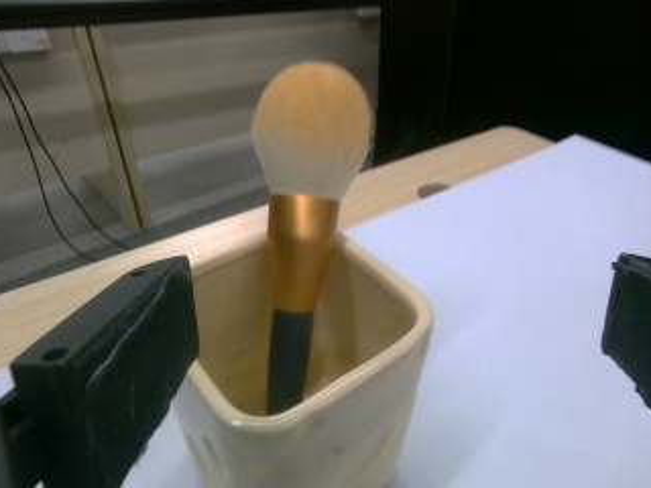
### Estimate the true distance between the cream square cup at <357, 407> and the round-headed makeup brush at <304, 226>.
about 6.8 cm

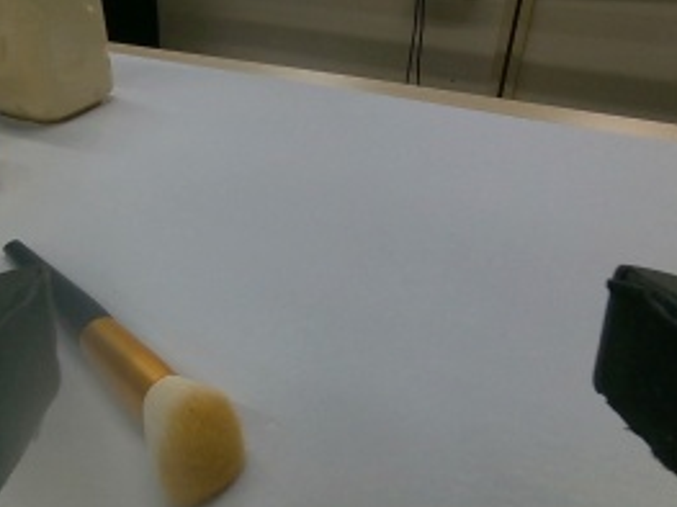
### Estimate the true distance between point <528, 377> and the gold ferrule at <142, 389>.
about 13.7 cm

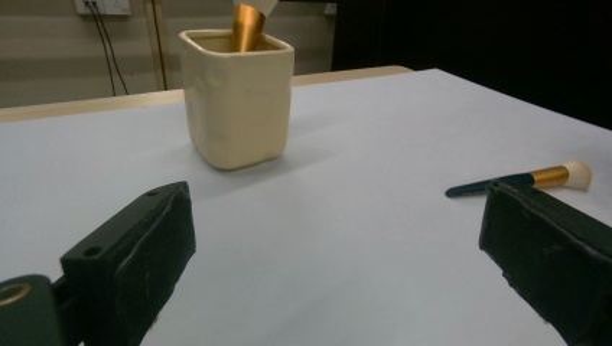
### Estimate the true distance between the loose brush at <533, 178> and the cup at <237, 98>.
about 30.0 cm

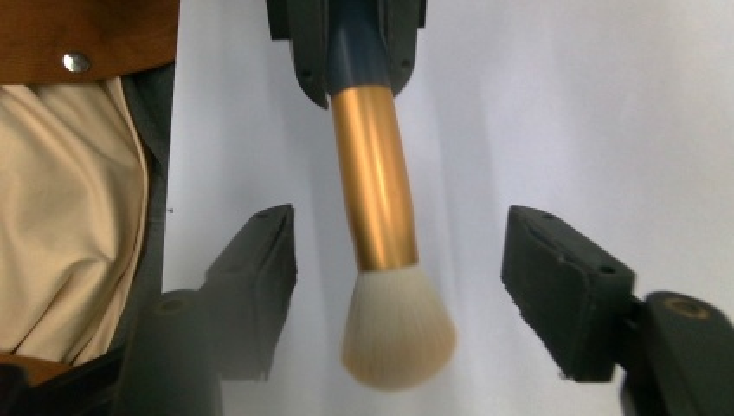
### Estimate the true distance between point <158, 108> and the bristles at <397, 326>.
about 26.5 cm

